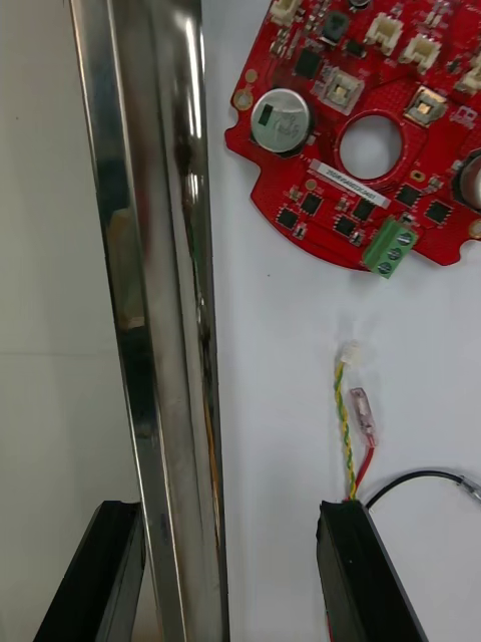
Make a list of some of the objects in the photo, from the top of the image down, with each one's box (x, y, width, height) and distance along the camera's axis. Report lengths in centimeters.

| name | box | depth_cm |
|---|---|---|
| red circuit board | [225, 0, 256, 270] | 10.6 |
| yellow green twisted wire | [335, 361, 21, 139] | 15.0 |
| red wire | [356, 445, 19, 45] | 15.2 |
| black wire | [366, 469, 98, 41] | 15.5 |

